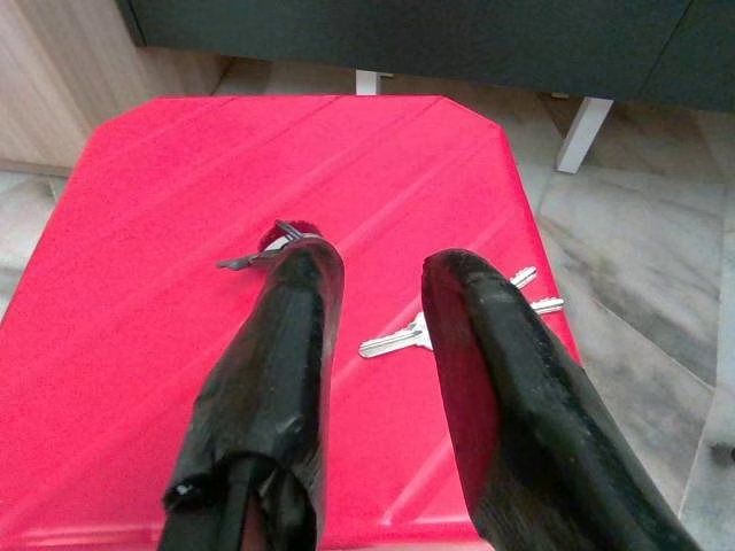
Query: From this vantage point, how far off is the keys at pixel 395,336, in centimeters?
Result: 20.5 centimetres
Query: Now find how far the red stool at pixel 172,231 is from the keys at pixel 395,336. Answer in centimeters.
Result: 13.9 centimetres
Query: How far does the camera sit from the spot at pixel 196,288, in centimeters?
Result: 22.8 centimetres
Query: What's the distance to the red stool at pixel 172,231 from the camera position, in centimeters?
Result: 25.5 centimetres
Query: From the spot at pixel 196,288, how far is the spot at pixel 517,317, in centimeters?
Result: 19.3 centimetres
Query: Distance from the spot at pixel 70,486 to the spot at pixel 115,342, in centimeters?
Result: 6.0 centimetres
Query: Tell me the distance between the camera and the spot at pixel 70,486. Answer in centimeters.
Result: 17.2 centimetres
